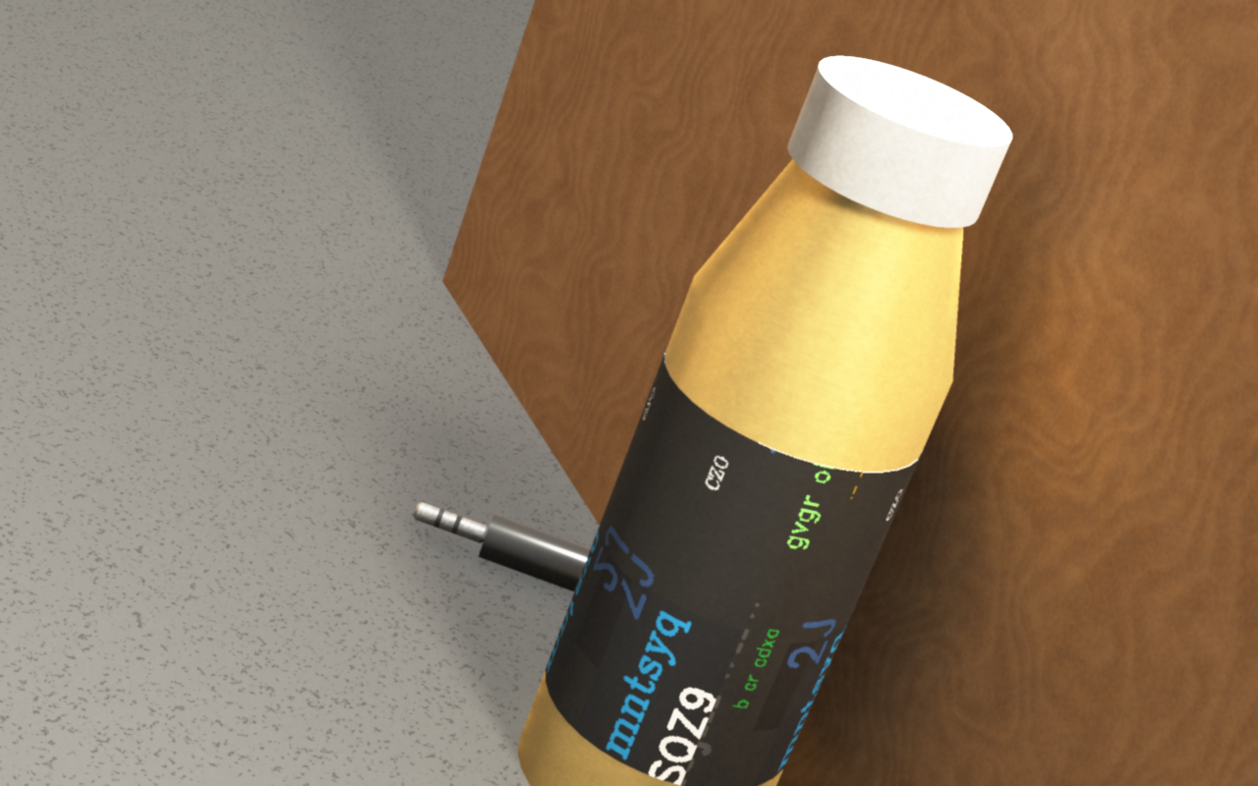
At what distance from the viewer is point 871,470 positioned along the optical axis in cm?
34.8

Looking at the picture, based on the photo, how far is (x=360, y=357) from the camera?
19.73 inches

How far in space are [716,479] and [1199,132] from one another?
8.5 cm

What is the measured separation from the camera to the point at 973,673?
14.06 inches

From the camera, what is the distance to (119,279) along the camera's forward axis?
496 millimetres

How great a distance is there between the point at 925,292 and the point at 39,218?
0.24 m

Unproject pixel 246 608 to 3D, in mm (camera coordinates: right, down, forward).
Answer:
(-65, 37, 400)

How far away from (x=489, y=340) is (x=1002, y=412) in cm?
18.9

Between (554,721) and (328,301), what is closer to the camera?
(554,721)

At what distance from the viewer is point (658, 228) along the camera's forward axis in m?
0.46

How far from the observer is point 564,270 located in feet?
1.62

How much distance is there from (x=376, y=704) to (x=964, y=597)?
9.8cm

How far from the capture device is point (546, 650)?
0.42 metres

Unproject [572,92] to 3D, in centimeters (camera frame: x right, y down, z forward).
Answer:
(-1.2, -6.4, 50.1)

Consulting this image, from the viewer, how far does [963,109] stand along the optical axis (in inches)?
13.67

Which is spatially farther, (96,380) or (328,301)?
(328,301)

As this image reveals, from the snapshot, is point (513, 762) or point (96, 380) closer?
point (513, 762)
